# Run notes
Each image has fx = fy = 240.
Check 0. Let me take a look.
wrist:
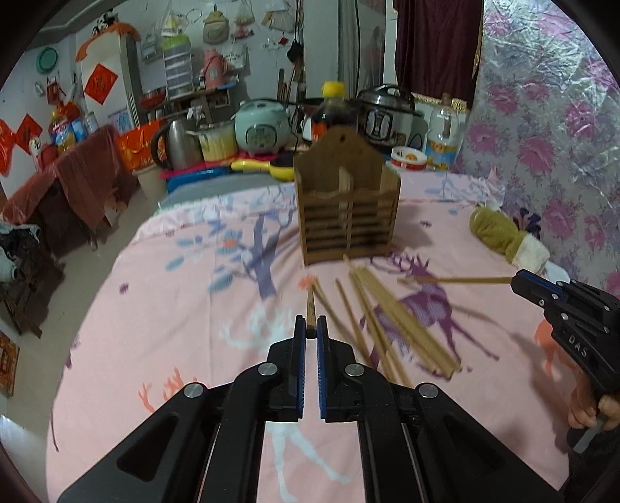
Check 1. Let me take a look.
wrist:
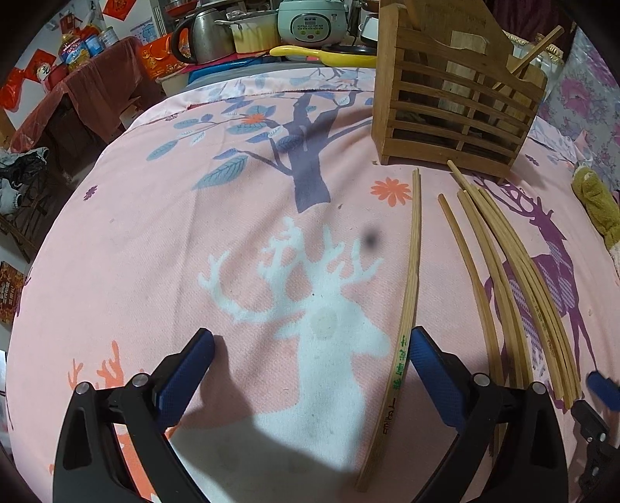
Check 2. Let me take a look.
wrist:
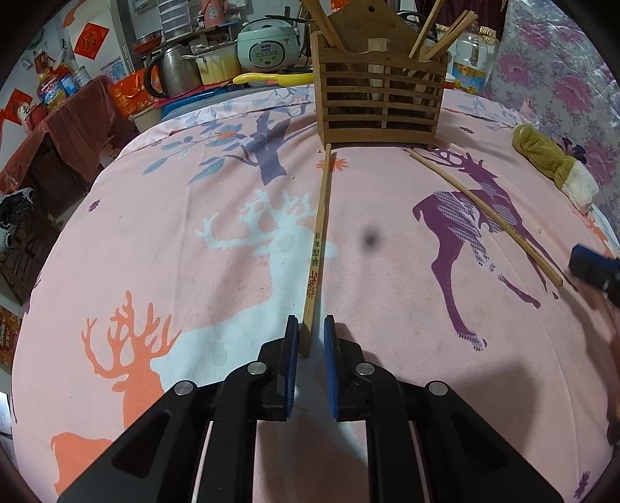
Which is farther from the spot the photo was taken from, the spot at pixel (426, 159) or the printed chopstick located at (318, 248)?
Of the two, the spot at pixel (426, 159) and the printed chopstick located at (318, 248), the farther is the spot at pixel (426, 159).

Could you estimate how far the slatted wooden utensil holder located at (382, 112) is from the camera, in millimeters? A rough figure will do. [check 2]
The z-distance from the camera to the slatted wooden utensil holder located at (382, 112) is 214 mm.

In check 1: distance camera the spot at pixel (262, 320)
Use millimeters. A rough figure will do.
The camera sees the spot at pixel (262, 320) at a depth of 115 mm.

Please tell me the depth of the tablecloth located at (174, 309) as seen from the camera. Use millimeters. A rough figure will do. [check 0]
The tablecloth located at (174, 309) lies at roughly 300 mm from the camera.

